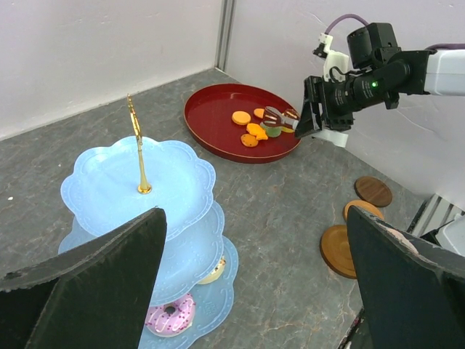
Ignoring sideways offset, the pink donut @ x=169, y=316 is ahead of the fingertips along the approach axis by 0.039 m.
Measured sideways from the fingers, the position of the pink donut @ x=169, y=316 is 0.117 m to the left.
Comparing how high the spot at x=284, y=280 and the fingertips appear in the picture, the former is lower.
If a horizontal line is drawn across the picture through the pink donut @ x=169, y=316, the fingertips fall above it.
